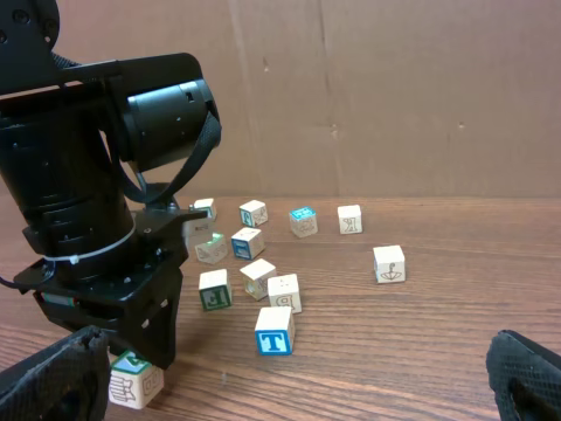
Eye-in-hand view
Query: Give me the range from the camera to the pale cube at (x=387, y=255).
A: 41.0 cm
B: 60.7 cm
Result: A
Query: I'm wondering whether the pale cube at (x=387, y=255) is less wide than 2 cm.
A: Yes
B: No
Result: B
